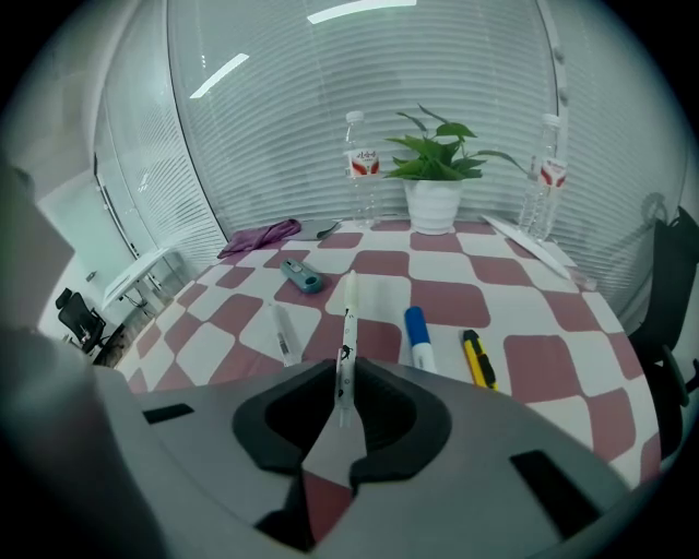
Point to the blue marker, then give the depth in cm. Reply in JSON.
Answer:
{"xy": [417, 336], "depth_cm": 12.5}

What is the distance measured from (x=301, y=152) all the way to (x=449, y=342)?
49.8cm

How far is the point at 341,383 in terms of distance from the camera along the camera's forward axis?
97 millimetres

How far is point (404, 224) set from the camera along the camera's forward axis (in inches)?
13.28

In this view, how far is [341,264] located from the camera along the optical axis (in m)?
0.25

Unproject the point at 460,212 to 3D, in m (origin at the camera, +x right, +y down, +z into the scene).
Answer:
(0.274, -0.157, 0.340)

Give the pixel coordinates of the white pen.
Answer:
[347, 326]

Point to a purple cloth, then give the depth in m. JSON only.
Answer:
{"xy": [259, 236], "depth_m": 0.378}

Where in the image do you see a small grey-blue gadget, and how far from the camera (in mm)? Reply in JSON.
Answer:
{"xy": [297, 273], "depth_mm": 228}

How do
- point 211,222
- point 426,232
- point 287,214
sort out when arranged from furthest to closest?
point 211,222, point 287,214, point 426,232

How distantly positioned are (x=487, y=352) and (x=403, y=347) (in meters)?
0.08

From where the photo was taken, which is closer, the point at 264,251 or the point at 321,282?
the point at 321,282

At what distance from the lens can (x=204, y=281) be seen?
0.30 meters

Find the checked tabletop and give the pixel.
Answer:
(546, 359)

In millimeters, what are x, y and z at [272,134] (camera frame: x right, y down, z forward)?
(-205, -387, 342)

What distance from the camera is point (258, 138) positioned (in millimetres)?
352

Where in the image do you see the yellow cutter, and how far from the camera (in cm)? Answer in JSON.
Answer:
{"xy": [476, 359], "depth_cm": 10.0}

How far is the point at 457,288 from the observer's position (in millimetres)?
172

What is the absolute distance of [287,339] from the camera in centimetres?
16.1

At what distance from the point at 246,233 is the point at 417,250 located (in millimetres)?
443

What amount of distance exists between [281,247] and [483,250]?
39.4cm

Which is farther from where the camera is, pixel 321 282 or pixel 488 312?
pixel 321 282

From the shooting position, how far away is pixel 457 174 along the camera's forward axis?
0.18 meters
